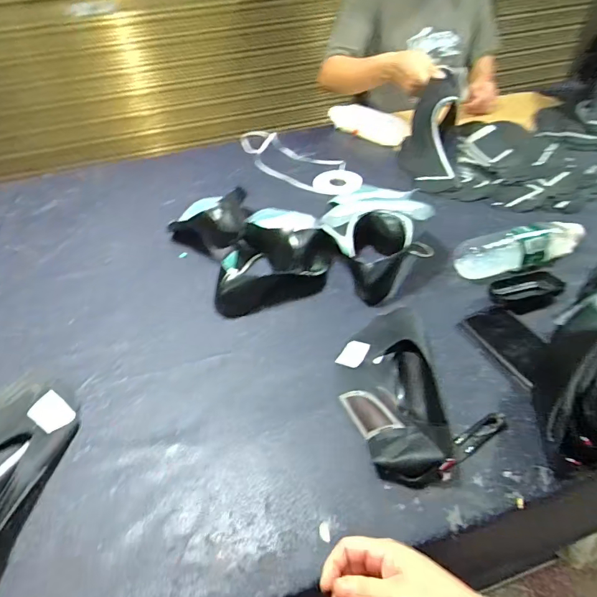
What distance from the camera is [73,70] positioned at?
1915mm

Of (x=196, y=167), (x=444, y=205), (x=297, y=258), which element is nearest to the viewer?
(x=297, y=258)

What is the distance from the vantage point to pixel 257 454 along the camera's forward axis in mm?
488

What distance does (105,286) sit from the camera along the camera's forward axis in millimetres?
707

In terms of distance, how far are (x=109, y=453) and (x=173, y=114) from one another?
6.424 feet

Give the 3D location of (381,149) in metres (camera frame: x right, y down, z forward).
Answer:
(0.213, -0.383, 1.099)

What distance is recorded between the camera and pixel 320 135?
45.54 inches

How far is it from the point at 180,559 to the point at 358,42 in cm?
125.7

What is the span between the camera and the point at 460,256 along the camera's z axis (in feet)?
2.325

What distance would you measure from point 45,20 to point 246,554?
219.6 cm

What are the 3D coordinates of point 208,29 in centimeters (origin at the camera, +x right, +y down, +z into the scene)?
(-43.9, -130.5, 206.5)

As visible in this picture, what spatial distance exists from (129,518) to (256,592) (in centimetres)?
15.1

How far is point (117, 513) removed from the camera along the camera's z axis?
44.5 cm

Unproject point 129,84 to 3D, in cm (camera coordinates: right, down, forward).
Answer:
(-80.3, -101.2, 201.3)

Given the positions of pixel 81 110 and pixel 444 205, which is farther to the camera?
pixel 81 110

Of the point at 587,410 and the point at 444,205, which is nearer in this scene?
the point at 587,410

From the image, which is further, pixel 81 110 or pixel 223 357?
pixel 81 110

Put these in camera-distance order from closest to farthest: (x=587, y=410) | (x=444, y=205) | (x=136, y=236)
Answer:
(x=587, y=410)
(x=136, y=236)
(x=444, y=205)

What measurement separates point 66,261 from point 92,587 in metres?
0.543

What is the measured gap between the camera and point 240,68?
6.945 feet

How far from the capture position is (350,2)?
3.921ft

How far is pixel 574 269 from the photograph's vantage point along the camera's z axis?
689 millimetres

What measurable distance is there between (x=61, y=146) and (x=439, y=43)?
174.0 cm
